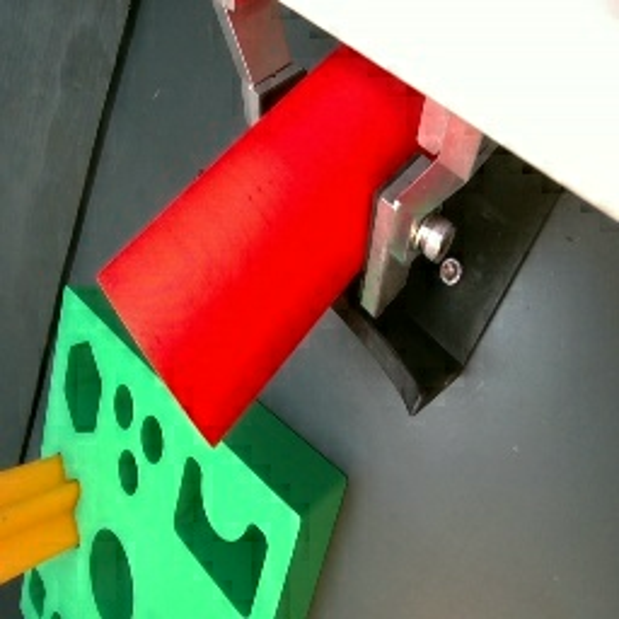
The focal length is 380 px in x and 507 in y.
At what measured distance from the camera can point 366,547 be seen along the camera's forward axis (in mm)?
207

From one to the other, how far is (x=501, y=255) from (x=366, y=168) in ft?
0.283

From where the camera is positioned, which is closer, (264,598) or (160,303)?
(160,303)

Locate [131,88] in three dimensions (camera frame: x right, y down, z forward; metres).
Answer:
(-0.145, -0.143, 0.319)

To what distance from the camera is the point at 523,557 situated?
16.7cm

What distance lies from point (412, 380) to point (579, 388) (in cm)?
8.5

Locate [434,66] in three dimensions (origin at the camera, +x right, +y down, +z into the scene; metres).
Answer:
(0.025, -0.035, 0.072)

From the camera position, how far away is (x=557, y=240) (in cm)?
15.9

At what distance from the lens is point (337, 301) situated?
0.152 meters

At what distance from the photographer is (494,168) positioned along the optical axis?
165 mm

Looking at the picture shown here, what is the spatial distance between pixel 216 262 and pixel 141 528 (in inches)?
7.59

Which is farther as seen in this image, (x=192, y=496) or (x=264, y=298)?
(x=192, y=496)

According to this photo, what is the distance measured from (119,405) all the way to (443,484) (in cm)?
20.4

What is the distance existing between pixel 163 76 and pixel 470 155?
10.77 inches

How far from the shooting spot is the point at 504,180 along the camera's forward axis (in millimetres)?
164

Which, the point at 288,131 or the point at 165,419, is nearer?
the point at 288,131

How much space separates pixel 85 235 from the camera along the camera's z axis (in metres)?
0.359

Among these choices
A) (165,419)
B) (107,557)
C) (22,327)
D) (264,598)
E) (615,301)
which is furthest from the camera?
(22,327)

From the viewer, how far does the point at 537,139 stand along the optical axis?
0.064 metres

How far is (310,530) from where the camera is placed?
7.35 inches

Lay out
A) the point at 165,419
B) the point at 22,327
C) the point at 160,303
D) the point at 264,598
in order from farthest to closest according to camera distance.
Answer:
the point at 22,327 > the point at 165,419 > the point at 264,598 > the point at 160,303

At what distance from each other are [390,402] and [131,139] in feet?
0.880

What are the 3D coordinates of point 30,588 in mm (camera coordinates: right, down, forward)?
(-235, 179, 324)
